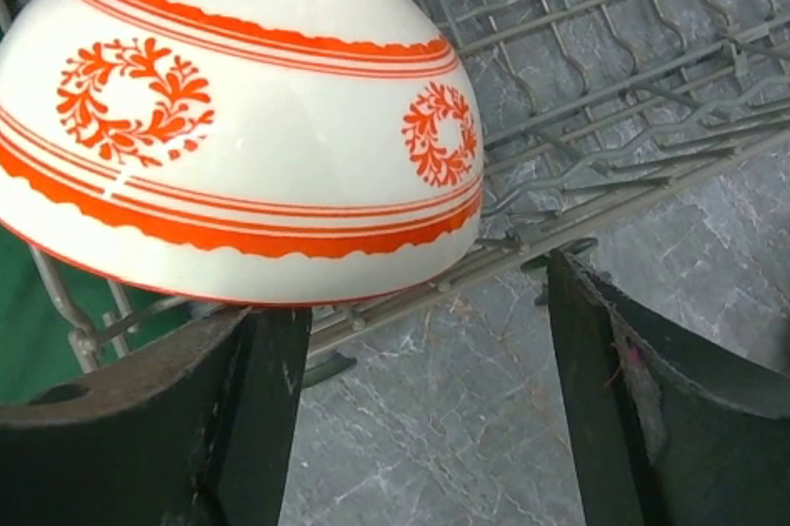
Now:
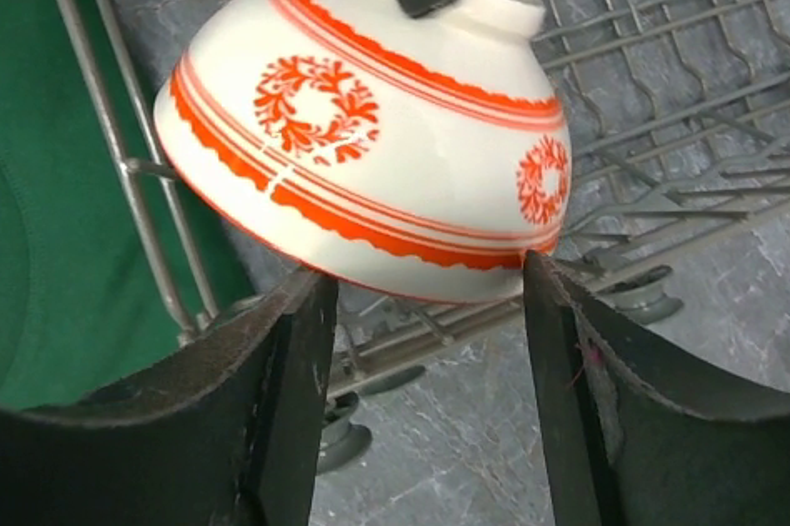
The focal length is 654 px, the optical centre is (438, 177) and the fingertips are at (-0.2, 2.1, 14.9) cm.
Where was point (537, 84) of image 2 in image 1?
[413, 26]
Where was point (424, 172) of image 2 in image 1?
[284, 150]
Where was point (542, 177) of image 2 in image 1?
[437, 130]
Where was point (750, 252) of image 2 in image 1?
[695, 225]
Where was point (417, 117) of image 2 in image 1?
[261, 86]
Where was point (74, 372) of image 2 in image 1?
out of view
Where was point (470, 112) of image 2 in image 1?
[328, 68]
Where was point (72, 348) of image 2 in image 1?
out of view
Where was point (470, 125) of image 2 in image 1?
[332, 84]
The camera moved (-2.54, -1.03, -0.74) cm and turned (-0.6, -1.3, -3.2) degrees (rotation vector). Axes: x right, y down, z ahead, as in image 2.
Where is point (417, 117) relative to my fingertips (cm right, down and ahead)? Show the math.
Same point in image 1: (261, 86)
Lens distortion: small
With the camera's turn undone = (261, 86) rotated by (0.6, 1.3, 3.2) degrees = (282, 70)
Shift in x = 282 - 417 = -135 px
Pixels from centre = 282 - 438 = -156 px
Depth = (focal length * move right - pixels from centre * move ahead) / shift = (654 * (-2.54) - (-156) * (-0.74)) / (-135) = (-1661.16 - 115.44) / (-135) = -1776.6 / (-135) = 13.2 cm
Right of the camera = (x - centre x) * depth / focal length = (417 - 438) * 13.2 / 654 = -0.4 cm
Down from the camera = (y - centre y) * depth / focal length = (117 - 177) * 13.2 / 654 = -1.2 cm
From the fingertips = (right, down, depth) - fingertips = (-0.4, -1.2, 13.2) - (-0.2, 2.1, 14.9) = (-0.2, -3.3, -1.7) cm
If I closed now, would that point be between the fingertips? no
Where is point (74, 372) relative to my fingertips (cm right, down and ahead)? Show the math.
Same point in image 1: out of view, so can't triangulate
Estimated depth ~ 24.9 cm
Right of the camera ~ -14.0 cm
Down from the camera ~ 7.5 cm
From the fingertips = (right, down, depth) - fingertips = (-14.0, 7.5, 24.9) - (-0.2, 2.1, 14.9) = (-13.8, 5.4, 10.0) cm
If I closed now, would that point be between the fingertips? no
